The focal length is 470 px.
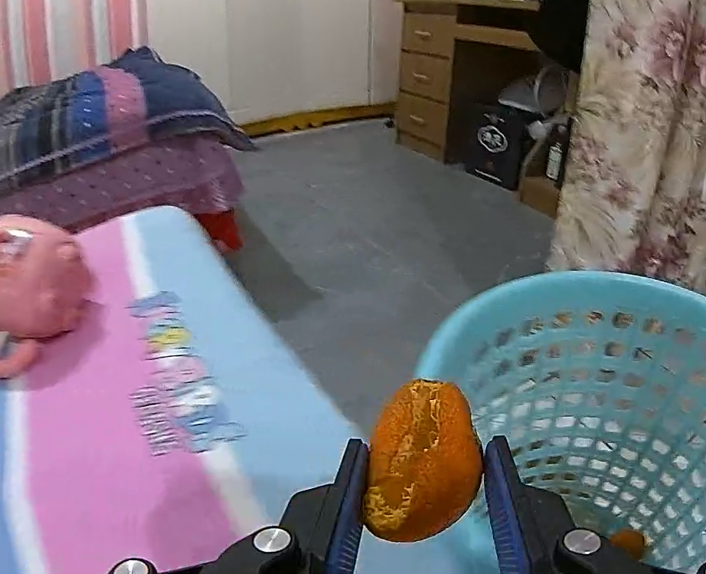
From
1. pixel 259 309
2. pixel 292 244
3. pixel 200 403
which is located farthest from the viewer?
pixel 292 244

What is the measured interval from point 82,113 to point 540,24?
123.8 centimetres

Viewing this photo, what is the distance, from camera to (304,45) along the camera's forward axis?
7.500 feet

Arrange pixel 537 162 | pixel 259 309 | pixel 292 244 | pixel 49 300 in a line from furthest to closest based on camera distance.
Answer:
pixel 537 162 > pixel 292 244 > pixel 259 309 > pixel 49 300

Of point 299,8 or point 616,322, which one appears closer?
point 616,322

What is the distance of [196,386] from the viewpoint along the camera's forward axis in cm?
22.7

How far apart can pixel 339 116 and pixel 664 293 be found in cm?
252.8

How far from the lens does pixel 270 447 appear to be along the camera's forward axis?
198mm

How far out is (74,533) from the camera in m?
0.158

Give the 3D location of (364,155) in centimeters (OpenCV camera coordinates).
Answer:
(3.9, -59.0, 208.2)

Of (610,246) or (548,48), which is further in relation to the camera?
(548,48)

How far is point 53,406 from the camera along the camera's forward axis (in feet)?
0.717

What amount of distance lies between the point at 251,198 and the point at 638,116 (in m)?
1.406

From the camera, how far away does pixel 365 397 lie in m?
0.893

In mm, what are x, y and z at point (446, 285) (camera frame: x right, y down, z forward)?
(237, -5, 1200)

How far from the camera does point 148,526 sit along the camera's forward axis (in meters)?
0.164

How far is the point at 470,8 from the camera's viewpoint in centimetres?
159.3

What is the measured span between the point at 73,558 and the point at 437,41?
2013 mm

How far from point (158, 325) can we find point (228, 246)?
2.891ft

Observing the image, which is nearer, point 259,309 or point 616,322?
point 616,322

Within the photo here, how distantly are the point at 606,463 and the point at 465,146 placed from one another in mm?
1805

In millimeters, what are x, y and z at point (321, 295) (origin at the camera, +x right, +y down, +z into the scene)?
(-79, 20, 1178)

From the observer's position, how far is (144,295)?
29.6 cm
